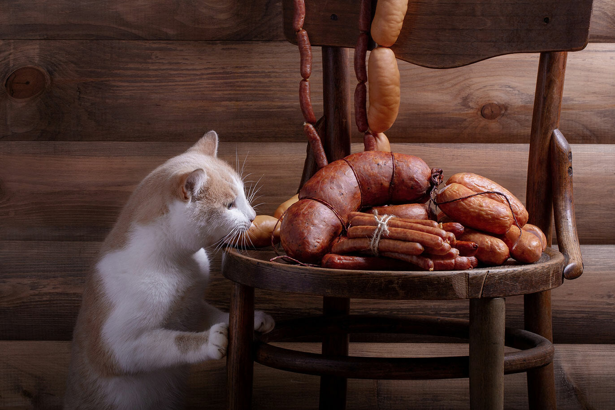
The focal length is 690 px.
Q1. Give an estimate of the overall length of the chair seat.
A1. 14.4 in

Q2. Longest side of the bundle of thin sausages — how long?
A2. 6.4 in

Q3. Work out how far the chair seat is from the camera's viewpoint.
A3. 29.1 in

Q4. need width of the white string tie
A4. 0.6 in

